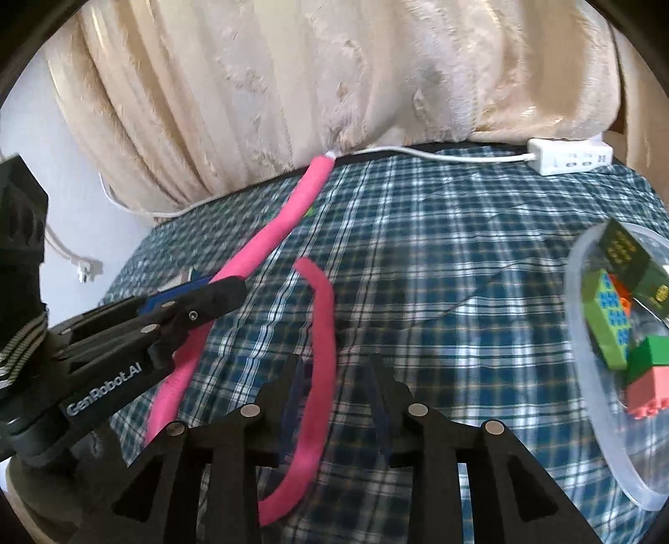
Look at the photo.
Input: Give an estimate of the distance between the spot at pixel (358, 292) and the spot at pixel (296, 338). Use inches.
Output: 2.4
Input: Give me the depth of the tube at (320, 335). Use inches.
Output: 7.1
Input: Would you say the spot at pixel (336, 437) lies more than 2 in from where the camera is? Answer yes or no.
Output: yes
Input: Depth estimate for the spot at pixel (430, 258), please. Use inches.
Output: 8.0
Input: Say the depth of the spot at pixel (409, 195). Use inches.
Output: 10.8
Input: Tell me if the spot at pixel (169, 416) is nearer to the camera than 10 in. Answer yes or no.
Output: yes
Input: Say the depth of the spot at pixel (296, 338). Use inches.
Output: 7.6
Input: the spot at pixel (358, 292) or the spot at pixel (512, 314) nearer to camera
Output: spot at pixel (512, 314)
